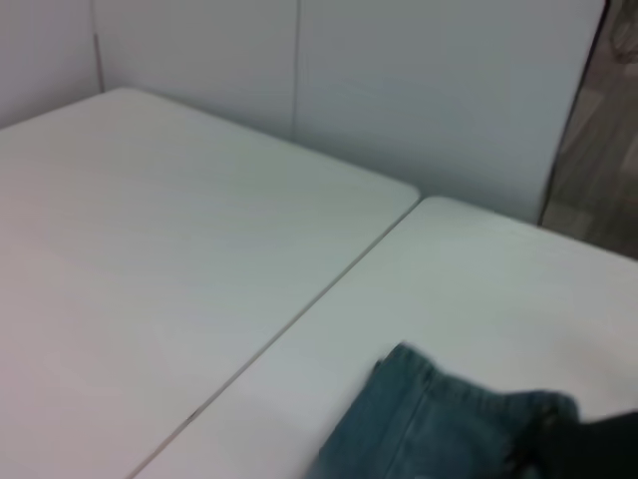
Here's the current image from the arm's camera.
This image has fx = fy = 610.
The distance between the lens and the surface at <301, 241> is 726 mm.
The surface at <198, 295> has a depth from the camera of 635 mm.
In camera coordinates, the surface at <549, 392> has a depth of 524 mm.
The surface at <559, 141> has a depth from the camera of 776 mm.
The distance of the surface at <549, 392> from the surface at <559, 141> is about 376 mm.
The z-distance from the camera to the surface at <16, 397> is 516 mm.
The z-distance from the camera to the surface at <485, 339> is 604 mm.
